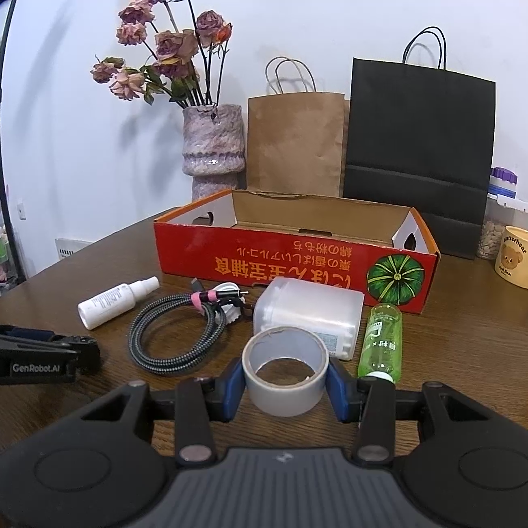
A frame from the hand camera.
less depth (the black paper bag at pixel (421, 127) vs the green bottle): the green bottle
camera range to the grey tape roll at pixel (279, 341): 15.4 cm
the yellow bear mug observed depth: 35.6 cm
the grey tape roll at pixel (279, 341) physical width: 3.6 cm
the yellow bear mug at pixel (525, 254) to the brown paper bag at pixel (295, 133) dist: 46.2 cm
